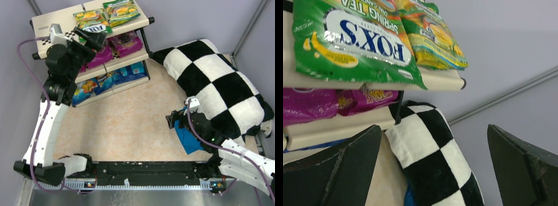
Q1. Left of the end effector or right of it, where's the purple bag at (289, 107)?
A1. left

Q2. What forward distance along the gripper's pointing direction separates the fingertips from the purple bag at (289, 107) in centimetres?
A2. 6.5

